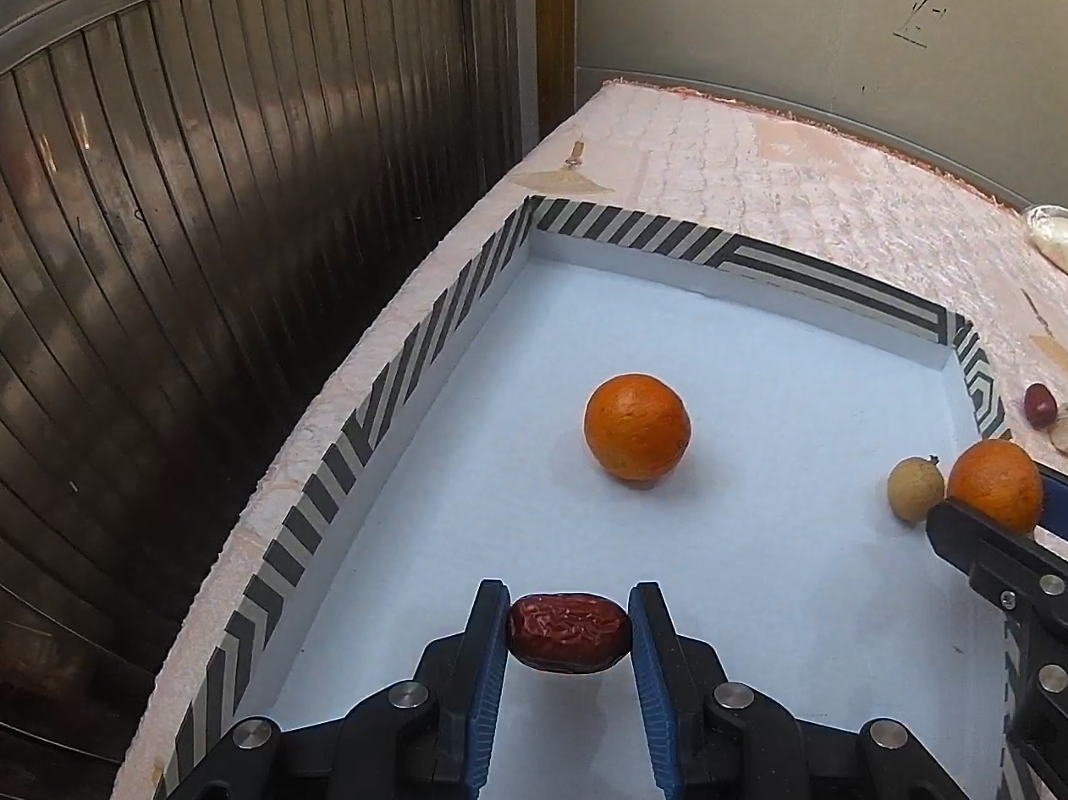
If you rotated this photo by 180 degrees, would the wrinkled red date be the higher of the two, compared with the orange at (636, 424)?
Yes.
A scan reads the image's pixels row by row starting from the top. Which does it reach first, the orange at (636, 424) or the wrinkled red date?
The orange.
